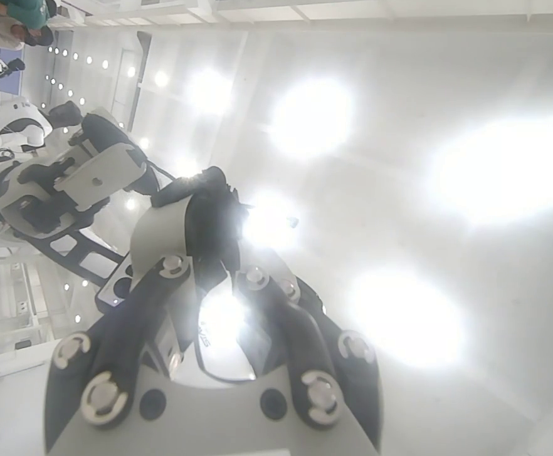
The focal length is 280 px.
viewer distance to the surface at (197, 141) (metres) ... 4.09
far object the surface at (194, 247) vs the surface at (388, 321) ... surface at (388, 321)
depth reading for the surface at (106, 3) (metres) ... 4.85
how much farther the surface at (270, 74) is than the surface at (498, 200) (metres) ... 1.28
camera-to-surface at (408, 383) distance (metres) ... 2.69
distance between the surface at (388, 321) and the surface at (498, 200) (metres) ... 1.10
